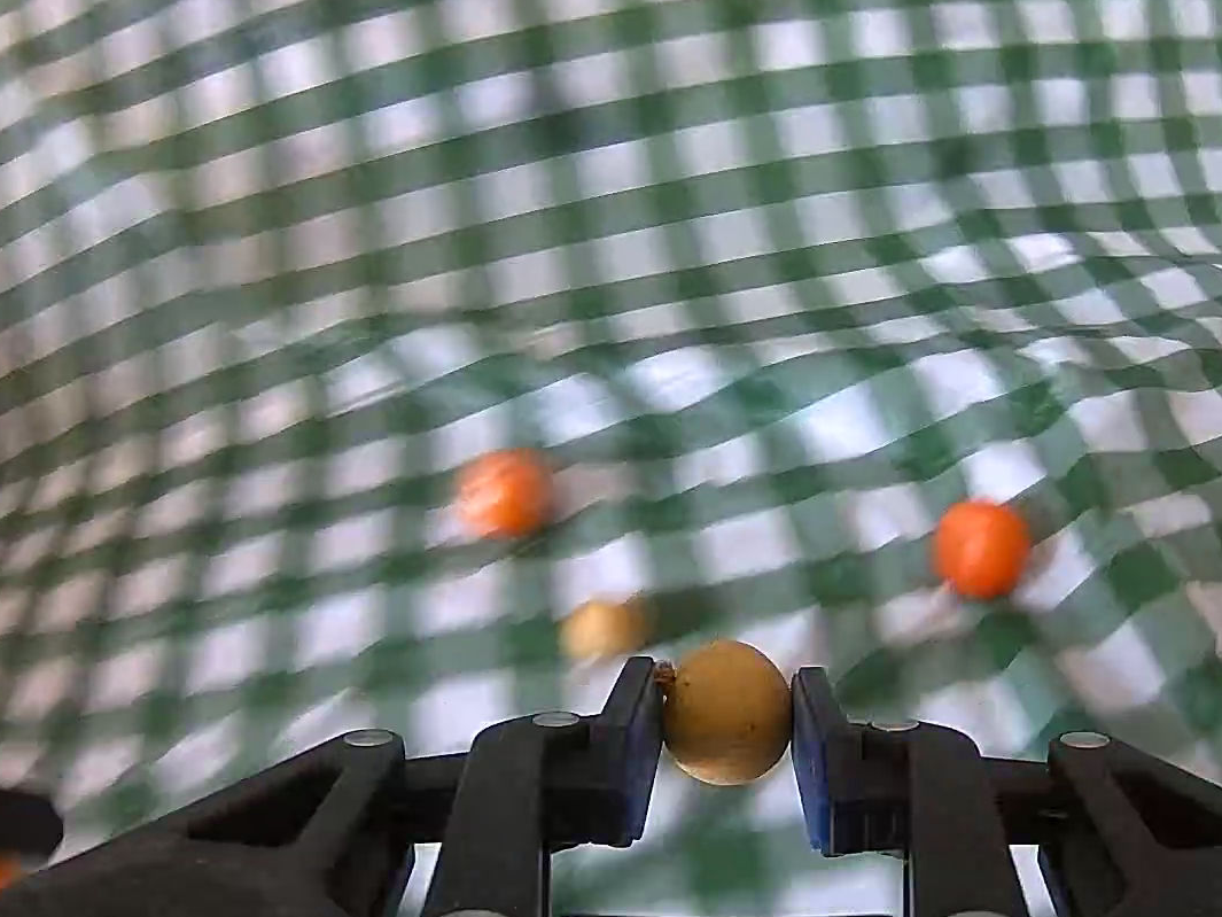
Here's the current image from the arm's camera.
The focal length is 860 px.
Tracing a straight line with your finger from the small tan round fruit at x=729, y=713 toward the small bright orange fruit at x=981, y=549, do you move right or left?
right
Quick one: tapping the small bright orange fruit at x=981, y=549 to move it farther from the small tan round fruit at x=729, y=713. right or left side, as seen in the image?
left
